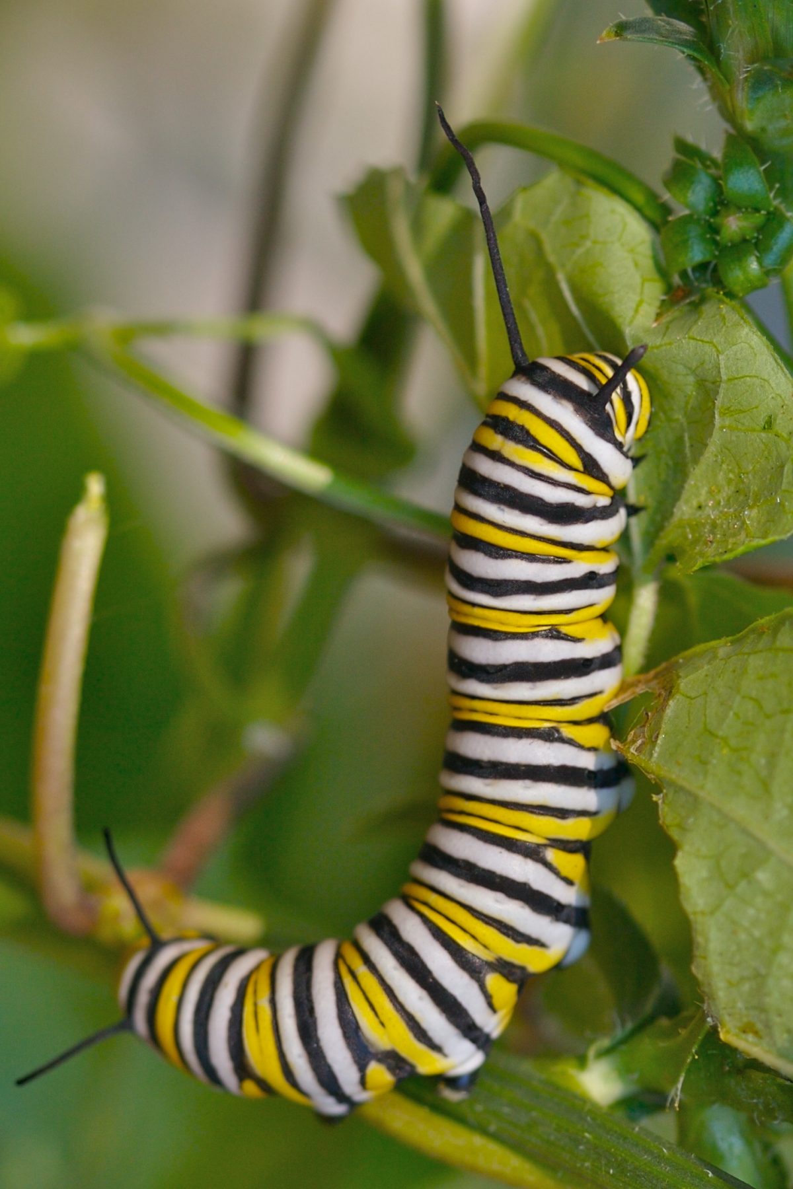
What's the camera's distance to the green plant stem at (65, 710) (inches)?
Somewhere near 3.2 in.
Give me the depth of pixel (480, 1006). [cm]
Roughly 7.6 cm from the viewpoint.
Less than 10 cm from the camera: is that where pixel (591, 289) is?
yes
